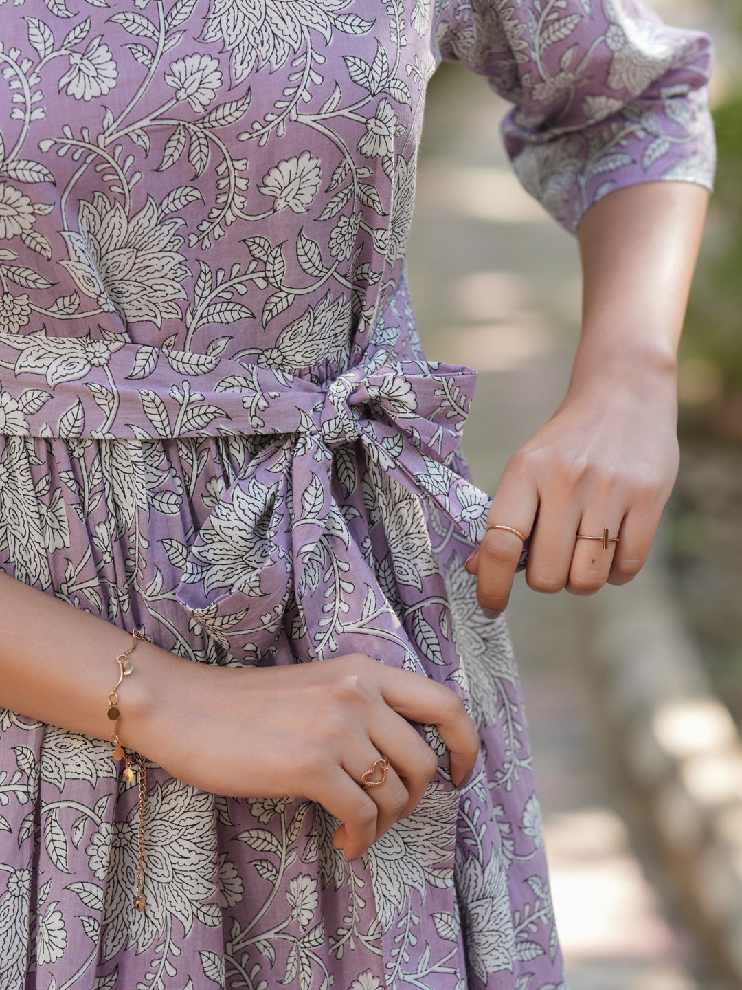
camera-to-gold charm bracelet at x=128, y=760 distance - 683 millimetres.
